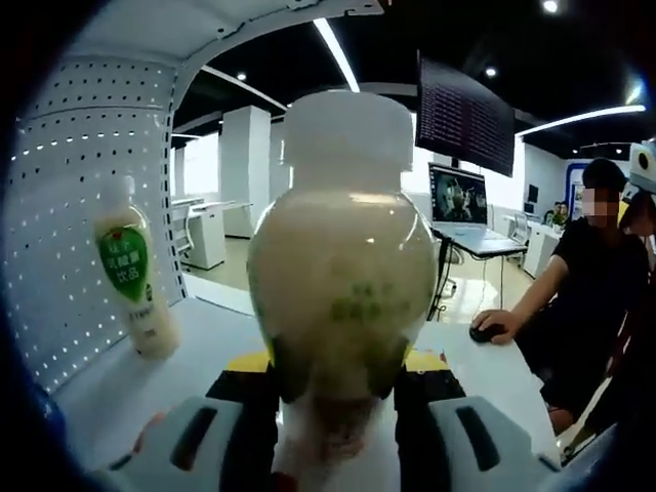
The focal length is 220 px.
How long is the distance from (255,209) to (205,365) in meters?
3.967

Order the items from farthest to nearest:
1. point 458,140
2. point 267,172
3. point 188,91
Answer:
point 267,172
point 188,91
point 458,140

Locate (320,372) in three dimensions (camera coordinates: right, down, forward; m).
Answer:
(-0.005, 0.040, 0.061)

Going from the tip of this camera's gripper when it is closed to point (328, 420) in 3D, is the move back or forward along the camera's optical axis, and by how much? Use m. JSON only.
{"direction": "back", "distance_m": 0.053}

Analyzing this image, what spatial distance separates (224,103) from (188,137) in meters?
1.958

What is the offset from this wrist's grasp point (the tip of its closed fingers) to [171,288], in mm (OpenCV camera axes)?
(-240, 8, 126)

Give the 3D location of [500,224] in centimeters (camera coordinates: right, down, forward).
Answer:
(344.4, -50.8, 351.1)

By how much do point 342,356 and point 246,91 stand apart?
428.4cm

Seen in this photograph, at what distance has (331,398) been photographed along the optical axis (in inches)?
2.58

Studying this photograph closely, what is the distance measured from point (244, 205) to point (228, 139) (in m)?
1.430

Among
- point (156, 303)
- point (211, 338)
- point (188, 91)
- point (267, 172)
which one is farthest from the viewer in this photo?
point (267, 172)

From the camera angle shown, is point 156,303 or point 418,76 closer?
point 156,303

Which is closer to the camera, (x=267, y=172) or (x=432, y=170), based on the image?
(x=432, y=170)

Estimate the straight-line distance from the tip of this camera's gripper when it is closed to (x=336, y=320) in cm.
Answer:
7.7

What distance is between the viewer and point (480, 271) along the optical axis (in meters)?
2.602

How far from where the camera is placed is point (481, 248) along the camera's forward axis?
55.2 centimetres

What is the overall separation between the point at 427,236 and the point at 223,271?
2845mm

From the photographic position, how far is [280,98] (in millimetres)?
3412

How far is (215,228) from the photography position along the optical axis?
8.460 ft

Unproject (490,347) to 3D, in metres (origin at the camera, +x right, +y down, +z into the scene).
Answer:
(0.354, 0.225, 0.360)

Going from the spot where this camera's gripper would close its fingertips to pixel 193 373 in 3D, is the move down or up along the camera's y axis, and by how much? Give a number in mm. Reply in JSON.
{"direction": "down", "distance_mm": 63}

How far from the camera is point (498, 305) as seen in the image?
69.97 inches

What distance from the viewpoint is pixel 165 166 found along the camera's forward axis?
220mm

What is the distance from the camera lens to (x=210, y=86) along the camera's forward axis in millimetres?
2375

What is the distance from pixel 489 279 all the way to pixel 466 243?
2.469 m

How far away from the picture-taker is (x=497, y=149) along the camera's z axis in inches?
25.28

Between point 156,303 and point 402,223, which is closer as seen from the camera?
point 402,223
